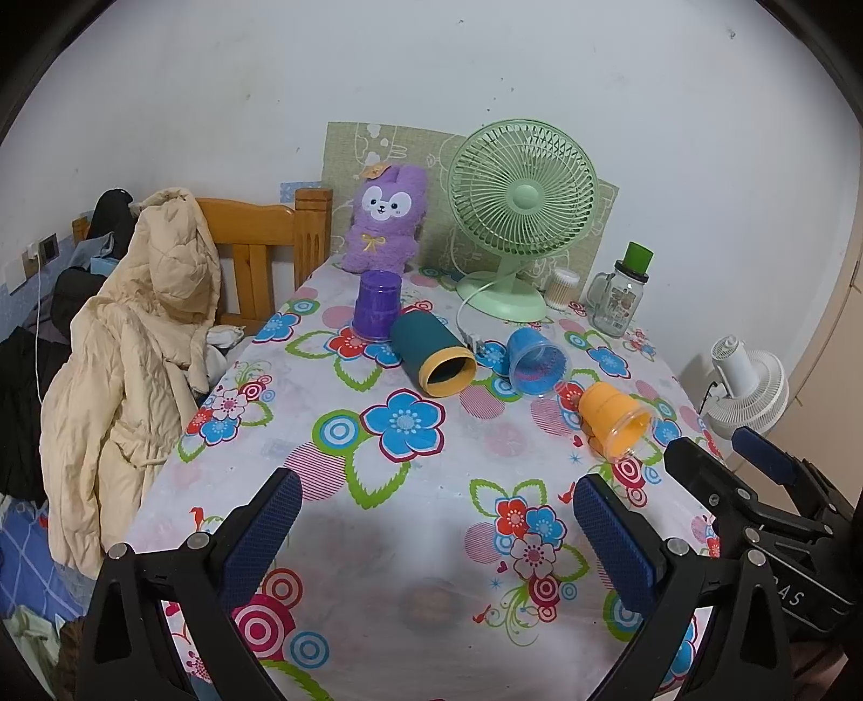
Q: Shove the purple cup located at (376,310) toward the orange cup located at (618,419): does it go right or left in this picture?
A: Right
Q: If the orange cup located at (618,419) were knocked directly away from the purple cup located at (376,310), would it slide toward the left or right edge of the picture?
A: Right
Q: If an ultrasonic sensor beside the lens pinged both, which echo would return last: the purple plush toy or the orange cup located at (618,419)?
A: The purple plush toy
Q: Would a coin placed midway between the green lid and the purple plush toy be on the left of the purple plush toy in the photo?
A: No
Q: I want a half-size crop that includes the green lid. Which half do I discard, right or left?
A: Left
